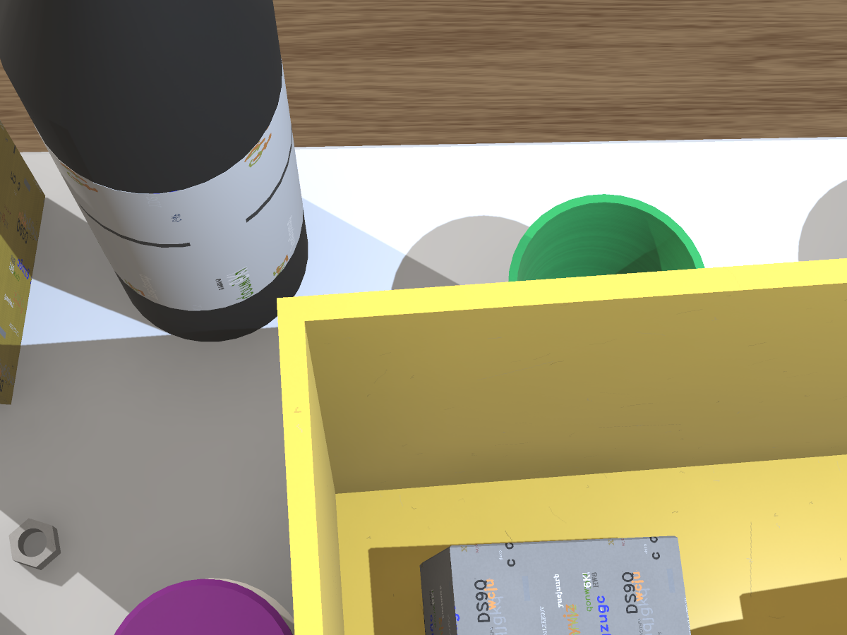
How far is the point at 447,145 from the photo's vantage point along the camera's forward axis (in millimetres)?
578

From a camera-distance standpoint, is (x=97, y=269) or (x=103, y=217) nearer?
(x=103, y=217)

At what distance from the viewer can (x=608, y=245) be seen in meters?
0.509

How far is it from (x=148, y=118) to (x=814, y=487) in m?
0.302

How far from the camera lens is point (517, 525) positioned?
1.731 ft

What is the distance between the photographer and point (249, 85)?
38.0cm

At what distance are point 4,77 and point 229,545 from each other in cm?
117.8

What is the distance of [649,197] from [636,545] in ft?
0.515

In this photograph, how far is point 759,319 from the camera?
0.353m

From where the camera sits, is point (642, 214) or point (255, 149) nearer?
point (255, 149)

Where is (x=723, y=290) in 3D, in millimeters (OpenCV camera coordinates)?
(70, -6, 328)

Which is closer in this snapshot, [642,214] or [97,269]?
[642,214]

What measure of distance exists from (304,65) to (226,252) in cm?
116.0

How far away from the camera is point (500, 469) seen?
51.1 centimetres

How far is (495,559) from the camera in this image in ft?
1.541

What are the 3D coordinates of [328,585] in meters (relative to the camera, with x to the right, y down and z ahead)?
(-0.025, 0.070, 0.364)

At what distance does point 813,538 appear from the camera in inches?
20.83
